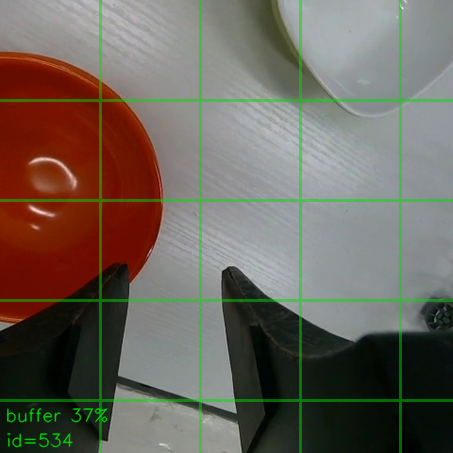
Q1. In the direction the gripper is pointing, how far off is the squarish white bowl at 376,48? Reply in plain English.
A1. The approach depth from the fingertips to the squarish white bowl at 376,48 is about 5.1 inches.

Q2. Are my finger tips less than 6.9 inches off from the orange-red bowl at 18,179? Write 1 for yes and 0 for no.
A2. 1

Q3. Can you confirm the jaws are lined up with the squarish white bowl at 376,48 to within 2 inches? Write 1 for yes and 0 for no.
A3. 0

